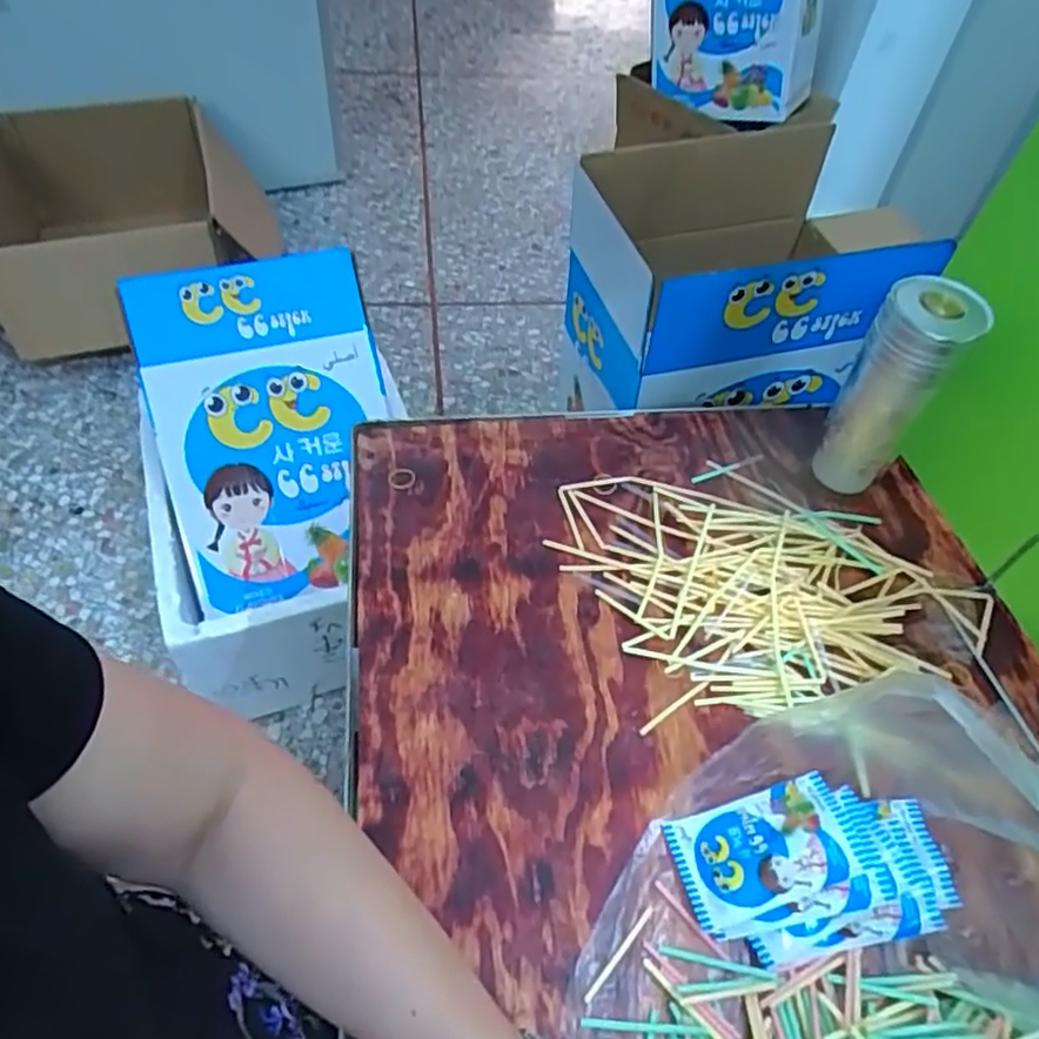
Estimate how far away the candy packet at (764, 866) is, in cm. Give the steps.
Edges: (684, 889), (845, 832)
Physical span ≈ 10.3 cm
Span in pixels = √((845 − 684)² + (889 − 832)²) = 171 px
Focal length ≈ 760 px
Distance = focal length × physical span / span in pixels = 760 × 10.3 / 171 = 45.8 cm
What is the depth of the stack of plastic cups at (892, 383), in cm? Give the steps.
Edges: (961, 283), (815, 476)
Physical span ≈ 18.6 cm
Span in pixels = √((961 − 815)² + (476 − 283)²) = 242 px
Distance = focal length × physical span / span in pixels = 760 × 18.6 / 242 = 58.4 cm
